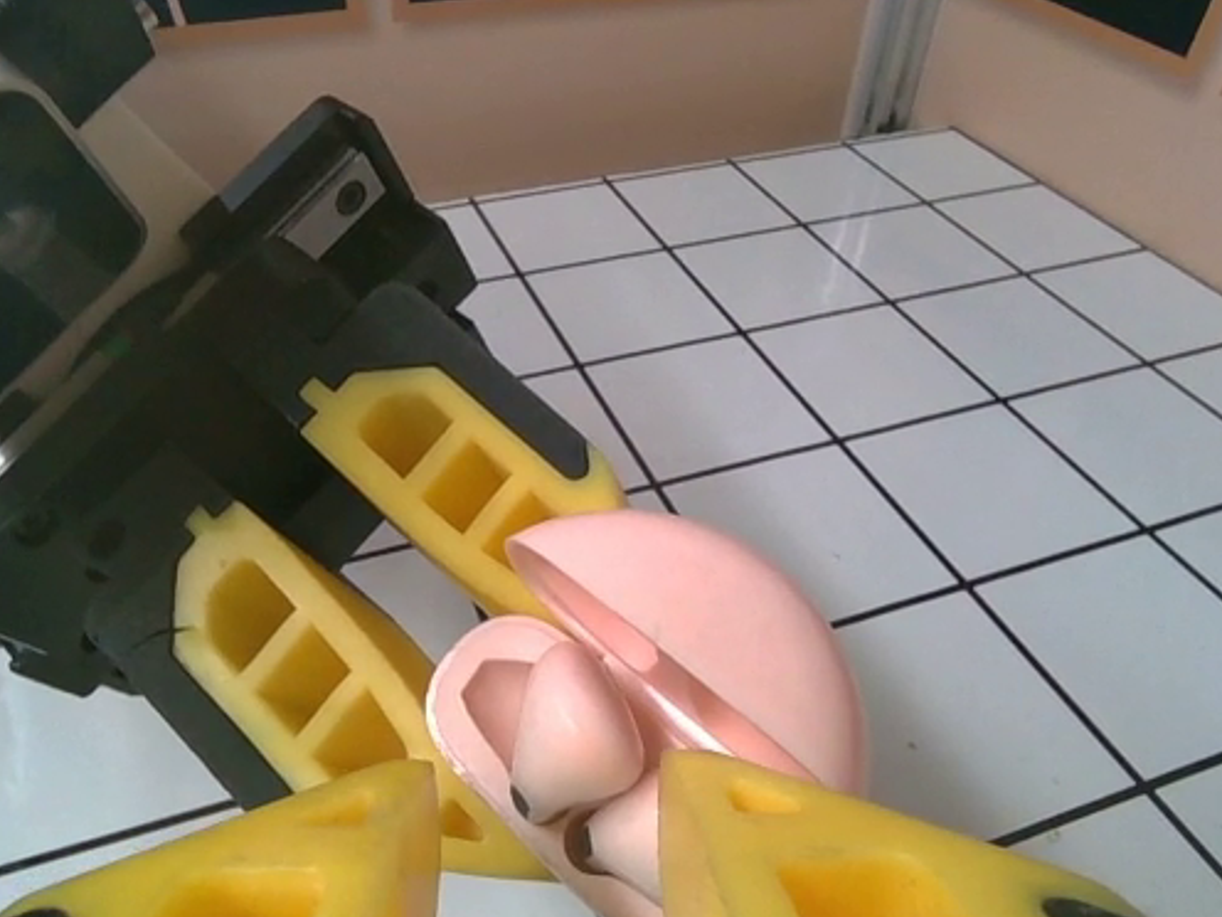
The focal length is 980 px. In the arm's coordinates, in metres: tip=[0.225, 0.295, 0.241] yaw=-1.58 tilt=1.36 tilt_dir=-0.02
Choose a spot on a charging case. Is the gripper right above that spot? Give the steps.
Charging case: pixel (725, 664)
Going straight down, the gripper lands at: (539, 882)
Error right in the picture: about 0.018 m
Error up in the picture: about 0.011 m
Picture right, in the arm's axes = (cos(yaw), sin(yaw)) = (cos(-1.58), sin(-1.58)) = (-0.009, -1.000)
Picture up, in the arm's axes = (-sin(yaw), cos(yaw)) = (1.000, -0.009)
Move = error right * picture right + error up * picture up = 0.018 * (-0.009, -1.000) + 0.011 * (1.000, -0.009) = (0.011, -0.018) m
New position = tip + move = (0.225, 0.295) + (0.011, -0.018) = (0.236, 0.277) m
Distance to move = sqrt(0.011^2 + (-0.018)^2) = 0.021 m
Lined up (within 0.02 m)? 0.021 >= 0.02, so no
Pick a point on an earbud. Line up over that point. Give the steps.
Earbud: pixel (577, 743)
Going straight down, the gripper lands at: (539, 882)
Error right in the picture: about 0.003 m
Error up in the picture: about 0.008 m
Picture right, in the arm's axes = (cos(yaw), sin(yaw)) = (cos(-1.58), sin(-1.58)) = (-0.009, -1.000)
Picture up, in the arm's axes = (-sin(yaw), cos(yaw)) = (1.000, -0.009)
Move = error right * picture right + error up * picture up = 0.003 * (-0.009, -1.000) + 0.008 * (1.000, -0.009) = (0.008, -0.003) m
New position = tip + move = (0.225, 0.295) + (0.008, -0.003) = (0.233, 0.292) m
Distance to move = sqrt(0.008^2 + (-0.003)^2) = 0.009 m
Lined up before moving (within 0.02 m)? 0.009 < 0.02, so yes
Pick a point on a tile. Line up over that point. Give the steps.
Tile: pixel (971, 474)
Going straight down, the gripper lands at: (539, 882)
Error right in the picture: about 0.220 m
Error up in the picture: about 0.307 m
Picture right, in the arm's axes = (cos(yaw), sin(yaw)) = (cos(-1.58), sin(-1.58)) = (-0.009, -1.000)
Picture up, in the arm's axes = (-sin(yaw), cos(yaw)) = (1.000, -0.009)
Move = error right * picture right + error up * picture up = 0.220 * (-0.009, -1.000) + 0.307 * (1.000, -0.009) = (0.305, -0.223) m
New position = tip + move = (0.225, 0.295) + (0.305, -0.223) = (0.530, 0.072) m
Distance to move = sqrt(0.305^2 + (-0.223)^2) = 0.378 m
Lined up before moving (within 0.02 m)? 0.378 >= 0.02, so no
